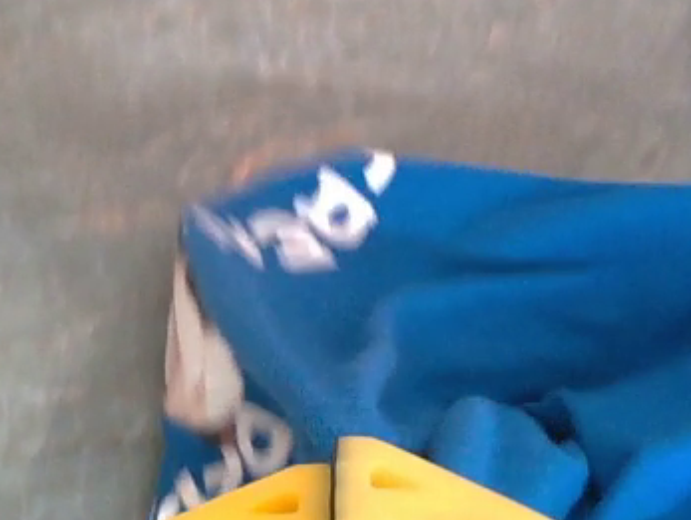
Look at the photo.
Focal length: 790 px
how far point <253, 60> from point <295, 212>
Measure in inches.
5.9 inches
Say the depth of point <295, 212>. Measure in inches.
12.8 inches
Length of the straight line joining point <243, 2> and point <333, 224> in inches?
7.3 inches
